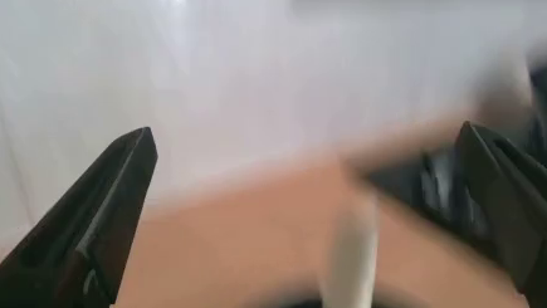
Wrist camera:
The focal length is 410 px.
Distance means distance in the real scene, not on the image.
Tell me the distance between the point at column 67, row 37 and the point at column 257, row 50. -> 27.8 centimeters
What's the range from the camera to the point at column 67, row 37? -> 50.1 centimeters
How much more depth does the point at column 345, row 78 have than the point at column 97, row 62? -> 26.5 centimeters
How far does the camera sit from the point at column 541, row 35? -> 100.6 centimeters
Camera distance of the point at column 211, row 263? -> 58.4 centimeters
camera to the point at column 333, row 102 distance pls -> 78.7 centimeters
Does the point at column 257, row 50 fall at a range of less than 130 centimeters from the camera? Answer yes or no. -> yes
